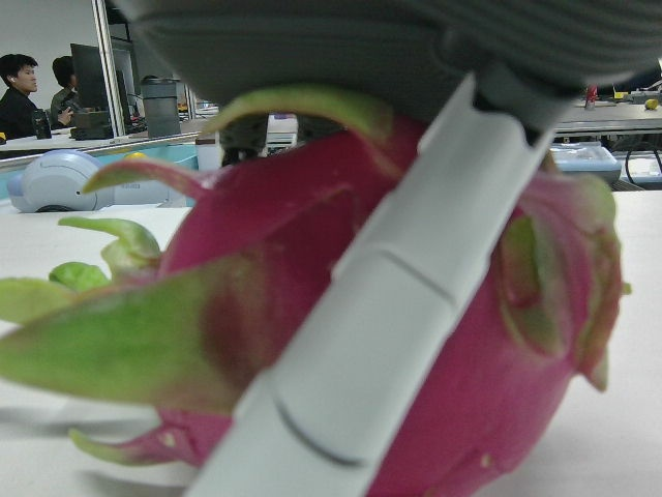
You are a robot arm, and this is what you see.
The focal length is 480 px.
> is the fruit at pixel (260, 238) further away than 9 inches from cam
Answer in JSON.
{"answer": false}
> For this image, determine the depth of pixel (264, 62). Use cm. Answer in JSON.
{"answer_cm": 8.6}
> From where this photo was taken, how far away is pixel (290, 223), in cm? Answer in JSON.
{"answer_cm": 9.7}
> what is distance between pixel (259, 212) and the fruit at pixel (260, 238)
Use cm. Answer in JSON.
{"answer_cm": 0.7}
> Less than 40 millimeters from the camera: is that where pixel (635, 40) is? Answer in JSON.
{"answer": false}
